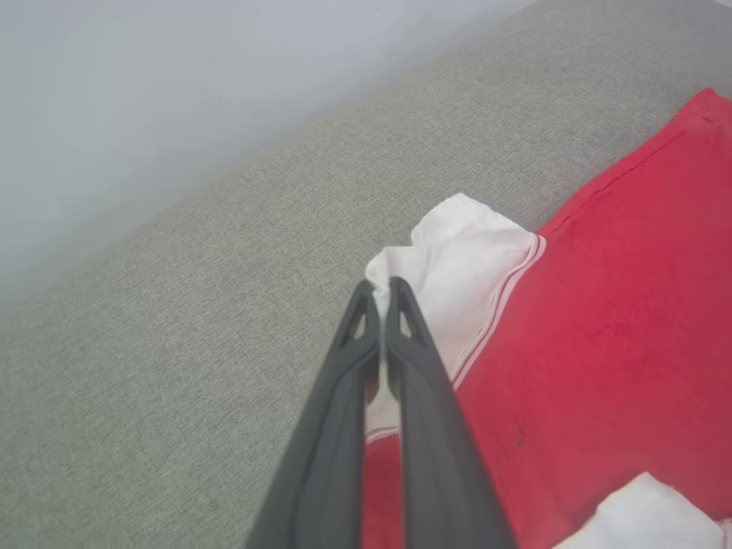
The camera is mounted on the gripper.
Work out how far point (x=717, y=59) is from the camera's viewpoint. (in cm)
34.2
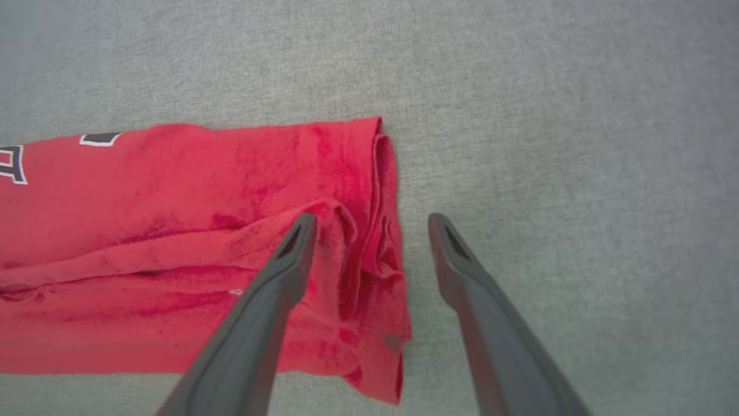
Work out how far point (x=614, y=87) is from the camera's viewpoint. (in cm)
12.7
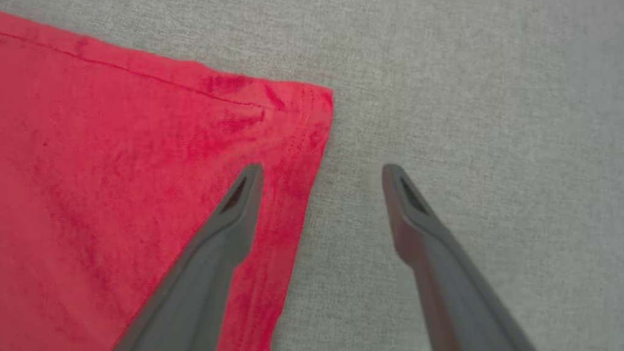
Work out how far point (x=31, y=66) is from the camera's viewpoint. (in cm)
15.3
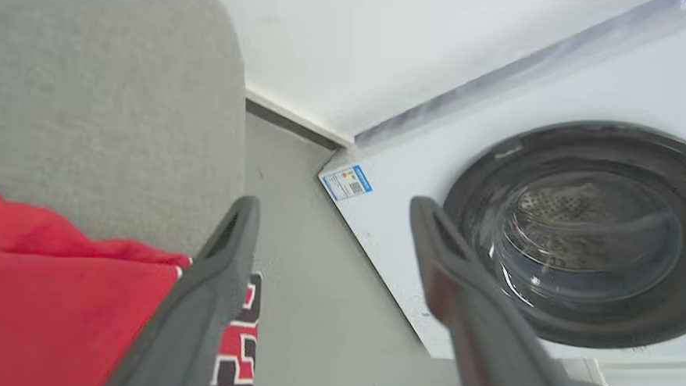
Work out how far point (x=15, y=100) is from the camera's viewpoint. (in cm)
18.4
